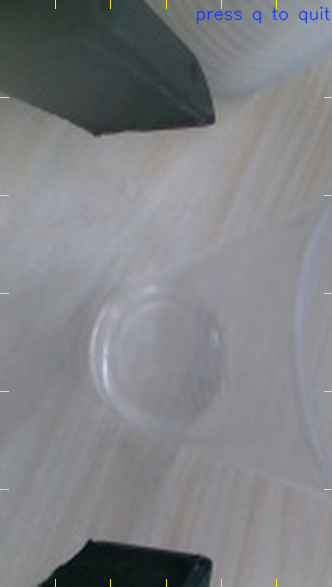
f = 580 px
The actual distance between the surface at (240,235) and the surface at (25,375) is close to 0.088 m.
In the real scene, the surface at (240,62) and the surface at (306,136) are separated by 0.055 m, point to point.
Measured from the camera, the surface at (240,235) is 0.201 m away.
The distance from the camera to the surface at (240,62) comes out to 0.181 m.
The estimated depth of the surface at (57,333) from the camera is 0.161 m.
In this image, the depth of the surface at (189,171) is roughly 0.191 m.
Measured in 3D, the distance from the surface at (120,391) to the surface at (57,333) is 0.026 m.
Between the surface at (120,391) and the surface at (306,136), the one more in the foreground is the surface at (120,391).
